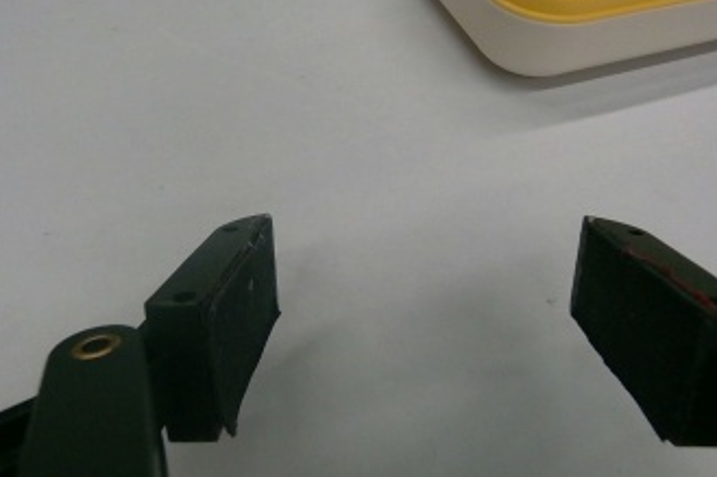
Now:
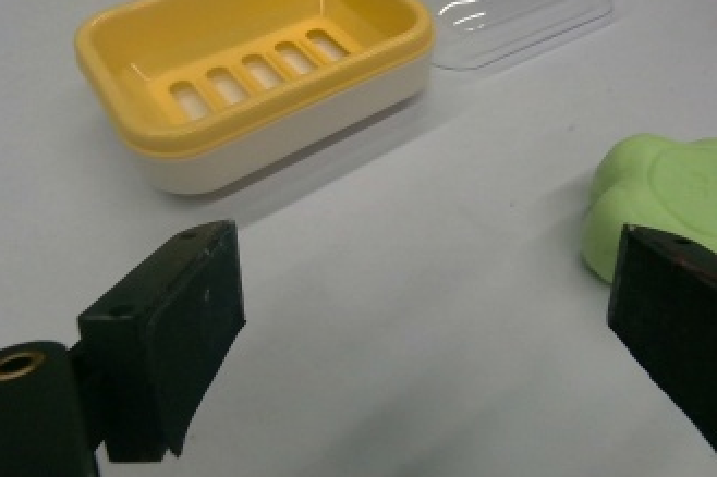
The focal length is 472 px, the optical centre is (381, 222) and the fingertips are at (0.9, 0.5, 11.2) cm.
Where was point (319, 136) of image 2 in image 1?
[663, 46]
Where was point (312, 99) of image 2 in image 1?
out of view
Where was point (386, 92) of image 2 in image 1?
out of view
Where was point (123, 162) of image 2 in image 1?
[438, 32]
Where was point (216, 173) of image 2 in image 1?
[567, 53]
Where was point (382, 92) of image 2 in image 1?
out of view
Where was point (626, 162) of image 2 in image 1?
out of view
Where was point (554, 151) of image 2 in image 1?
out of view
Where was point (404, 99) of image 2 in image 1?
out of view
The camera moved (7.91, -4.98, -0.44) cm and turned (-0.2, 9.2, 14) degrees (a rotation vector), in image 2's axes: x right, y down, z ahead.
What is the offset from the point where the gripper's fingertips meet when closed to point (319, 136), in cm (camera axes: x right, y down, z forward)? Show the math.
In image 1: (663, 46)
Lens distortion: small
With the camera's turn undone = (663, 46) rotated by (0.2, -9.2, -14) degrees = (523, 7)
Shift in x = 523 - 319 = 204 px
Pixels from centre = 523 - 381 = 142 px
Depth = (focal length × move right - pixels from centre × move ahead) / shift = (472 × 7.91 - 142 × (-0.44)) / 204 = (3733.52 - (-62.48)) / 204 = 3796 / 204 = 18.6 cm
Right of the camera = (x - centre x) × depth / focal length = (319 - 381) × 18.6 / 472 = -2.4 cm
Down from the camera = (y - centre y) × depth / focal length = (136 - 222) × 18.6 / 472 = -3.4 cm
Offset = (right, down, depth) - fingertips = (-2.4, -3.4, 18.6) - (0.9, 0.5, 11.2) = (-3.3, -3.9, 7.4) cm
Is that point where the fingertips would close? no
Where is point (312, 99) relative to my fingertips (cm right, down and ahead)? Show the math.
In image 1: out of view, so can't triangulate
Depth ≈ 17.1 cm
Right of the camera = (x - centre x) × depth / focal length = (312 - 381) × 17.1 / 472 = -2.5 cm
Down from the camera = (y - centre y) × depth / focal length = (99 - 222) × 17.1 / 472 = -4.5 cm
Offset = (right, down, depth) - fingertips = (-2.5, -4.5, 17.1) - (0.9, 0.5, 11.2) = (-3.4, -5.0, 5.9) cm
Is that point where the fingertips would close? no
